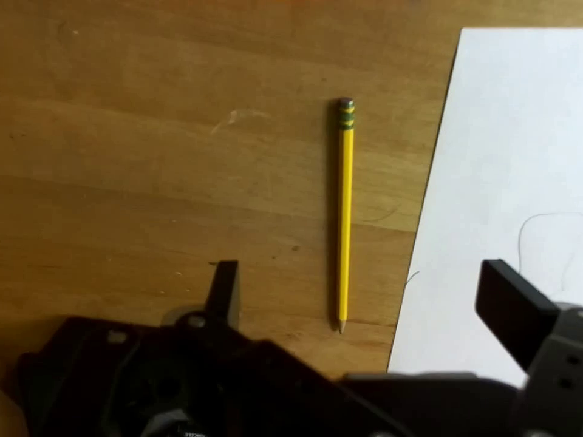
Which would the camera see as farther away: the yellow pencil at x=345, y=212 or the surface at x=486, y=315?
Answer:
yellow pencil at x=345, y=212
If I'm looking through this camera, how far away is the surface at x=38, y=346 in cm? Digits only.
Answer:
33.0
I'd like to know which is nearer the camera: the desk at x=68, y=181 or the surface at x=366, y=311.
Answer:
desk at x=68, y=181
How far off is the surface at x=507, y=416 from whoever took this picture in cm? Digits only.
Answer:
8.4
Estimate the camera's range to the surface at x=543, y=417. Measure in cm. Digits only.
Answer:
7.5
